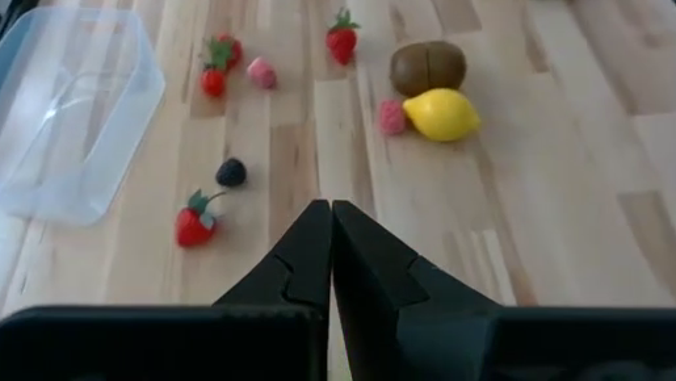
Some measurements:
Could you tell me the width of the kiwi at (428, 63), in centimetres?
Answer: 3.9 centimetres
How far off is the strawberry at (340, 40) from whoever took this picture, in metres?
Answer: 0.407 metres
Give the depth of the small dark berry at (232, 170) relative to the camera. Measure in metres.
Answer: 0.354 metres
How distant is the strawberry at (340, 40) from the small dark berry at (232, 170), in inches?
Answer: 6.4 inches
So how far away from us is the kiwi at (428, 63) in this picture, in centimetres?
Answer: 35.6 centimetres
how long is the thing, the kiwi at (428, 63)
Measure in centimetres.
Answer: 6.2 centimetres
